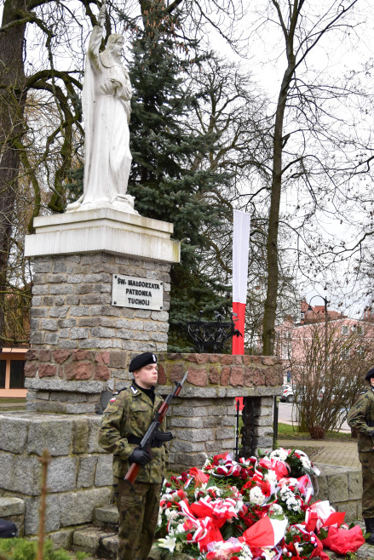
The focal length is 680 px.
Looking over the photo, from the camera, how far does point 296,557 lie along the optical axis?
601cm

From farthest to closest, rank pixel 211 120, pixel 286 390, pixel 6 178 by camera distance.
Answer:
pixel 286 390 > pixel 211 120 > pixel 6 178

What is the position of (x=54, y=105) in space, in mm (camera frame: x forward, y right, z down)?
(15179, -2926, -3881)

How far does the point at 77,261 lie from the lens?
8.37 m

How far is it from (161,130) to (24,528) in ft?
34.2

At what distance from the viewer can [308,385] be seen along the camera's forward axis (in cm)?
1978

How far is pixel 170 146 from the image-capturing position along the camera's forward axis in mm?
14001

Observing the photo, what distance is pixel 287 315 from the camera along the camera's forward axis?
21.4 m

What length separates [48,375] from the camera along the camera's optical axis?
27.3 ft

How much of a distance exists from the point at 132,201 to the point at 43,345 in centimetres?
215

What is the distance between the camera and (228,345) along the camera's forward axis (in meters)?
16.0

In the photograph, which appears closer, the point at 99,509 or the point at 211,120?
the point at 99,509

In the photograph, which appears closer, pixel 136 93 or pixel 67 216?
pixel 67 216

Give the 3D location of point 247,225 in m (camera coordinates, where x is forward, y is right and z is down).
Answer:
(13.01, 1.16, -1.04)

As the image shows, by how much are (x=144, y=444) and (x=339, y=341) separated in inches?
644

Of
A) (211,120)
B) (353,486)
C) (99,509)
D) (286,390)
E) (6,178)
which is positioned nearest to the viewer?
(99,509)

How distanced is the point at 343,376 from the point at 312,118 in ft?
24.9

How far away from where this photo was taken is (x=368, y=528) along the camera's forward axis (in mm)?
7318

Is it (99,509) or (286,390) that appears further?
(286,390)

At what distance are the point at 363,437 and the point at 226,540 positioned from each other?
2.33m

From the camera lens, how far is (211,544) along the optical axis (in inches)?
219

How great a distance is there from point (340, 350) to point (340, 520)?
1379cm

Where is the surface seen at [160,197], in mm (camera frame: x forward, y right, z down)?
(13993, -541, -1705)
